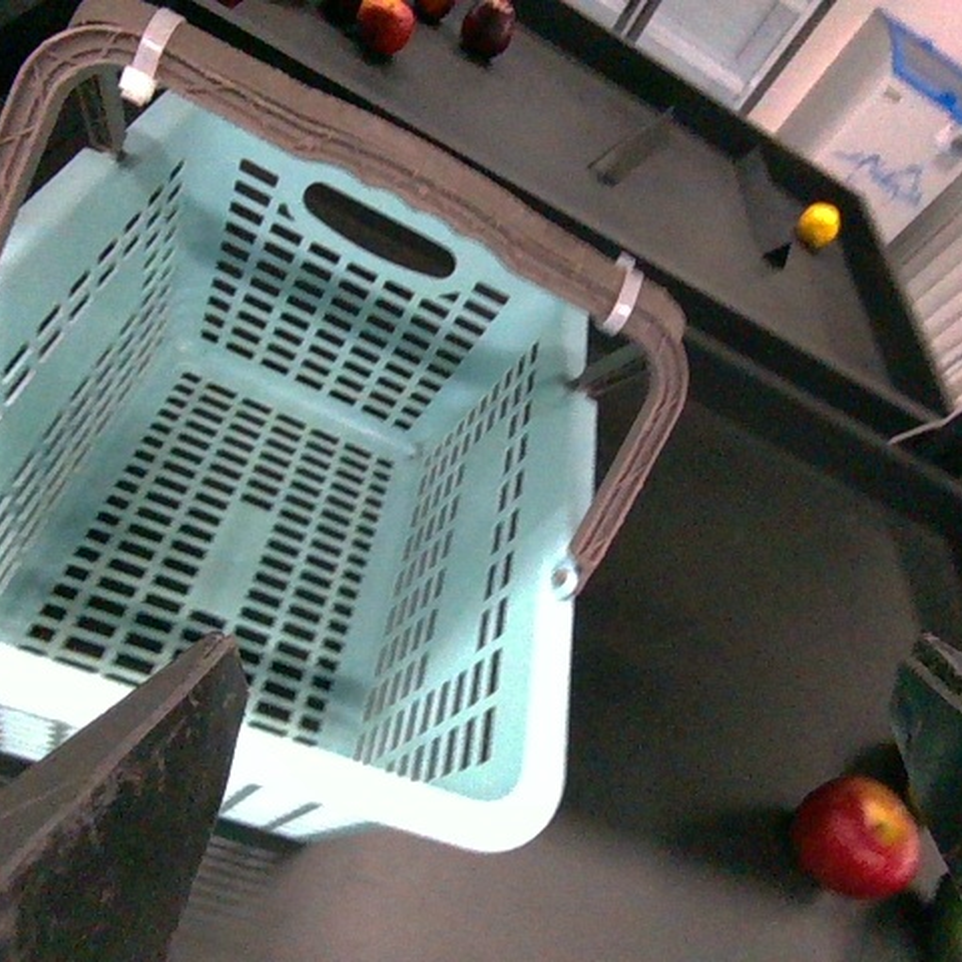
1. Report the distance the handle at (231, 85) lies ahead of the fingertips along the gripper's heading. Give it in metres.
0.240 m
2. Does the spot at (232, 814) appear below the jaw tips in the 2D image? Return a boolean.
True
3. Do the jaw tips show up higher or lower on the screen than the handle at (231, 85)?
Lower
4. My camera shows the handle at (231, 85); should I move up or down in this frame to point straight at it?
Up
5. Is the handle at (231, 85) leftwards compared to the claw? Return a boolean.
True
